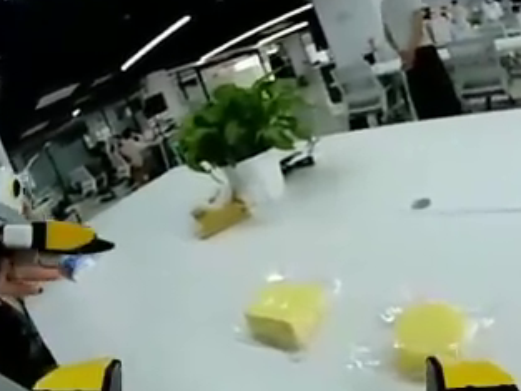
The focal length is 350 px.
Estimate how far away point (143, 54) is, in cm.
532.3
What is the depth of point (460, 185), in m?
0.620
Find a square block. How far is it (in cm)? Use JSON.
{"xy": [290, 313], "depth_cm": 41.7}
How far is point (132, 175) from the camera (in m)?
5.598
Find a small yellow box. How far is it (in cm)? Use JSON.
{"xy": [223, 217], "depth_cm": 85.6}
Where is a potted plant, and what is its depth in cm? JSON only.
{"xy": [247, 123], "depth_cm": 84.0}
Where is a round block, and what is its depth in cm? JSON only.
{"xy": [430, 333], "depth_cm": 30.5}
